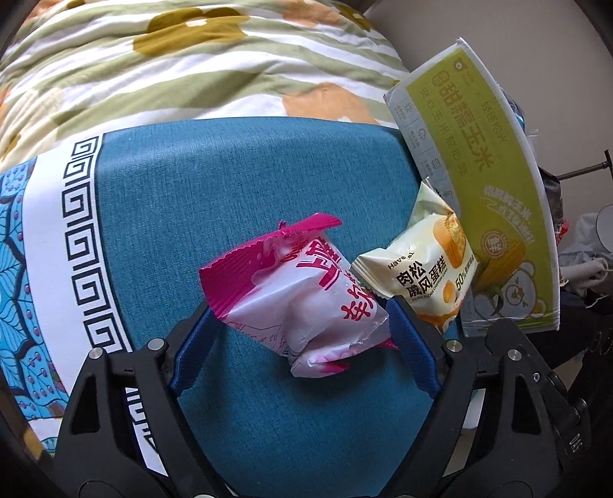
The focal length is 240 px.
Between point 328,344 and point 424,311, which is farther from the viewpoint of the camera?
point 424,311

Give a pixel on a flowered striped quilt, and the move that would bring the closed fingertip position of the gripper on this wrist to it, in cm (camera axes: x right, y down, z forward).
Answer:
[172,65], offset (-24.4, -34.5, 16.6)

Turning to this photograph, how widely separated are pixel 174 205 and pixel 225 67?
36.9 cm

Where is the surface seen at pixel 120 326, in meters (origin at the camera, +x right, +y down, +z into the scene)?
(-0.100, 0.050, 0.090)

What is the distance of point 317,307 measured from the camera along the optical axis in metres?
0.094

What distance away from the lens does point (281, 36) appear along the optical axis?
0.444 m

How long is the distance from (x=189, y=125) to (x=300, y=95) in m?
0.358

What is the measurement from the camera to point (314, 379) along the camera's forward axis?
0.136 meters

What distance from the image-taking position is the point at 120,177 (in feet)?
0.346

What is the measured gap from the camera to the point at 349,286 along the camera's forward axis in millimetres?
104

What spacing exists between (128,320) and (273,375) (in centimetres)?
9.0

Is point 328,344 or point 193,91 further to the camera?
point 193,91

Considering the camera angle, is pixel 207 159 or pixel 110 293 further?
pixel 207 159

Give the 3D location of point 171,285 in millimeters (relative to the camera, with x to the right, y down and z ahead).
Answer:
(-73, 27, 110)

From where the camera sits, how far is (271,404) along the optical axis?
0.389 feet

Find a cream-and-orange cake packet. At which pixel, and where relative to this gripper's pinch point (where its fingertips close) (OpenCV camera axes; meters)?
(422, 276), offset (0.073, -0.009, 0.003)

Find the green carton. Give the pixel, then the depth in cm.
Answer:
(494, 184), 15.9 cm

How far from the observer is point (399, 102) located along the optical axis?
220mm

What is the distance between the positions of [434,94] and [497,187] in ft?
0.364

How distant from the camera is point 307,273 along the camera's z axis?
95mm

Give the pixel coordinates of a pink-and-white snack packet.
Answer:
(299, 303)

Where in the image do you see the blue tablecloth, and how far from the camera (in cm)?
(230,184), 14.0 cm
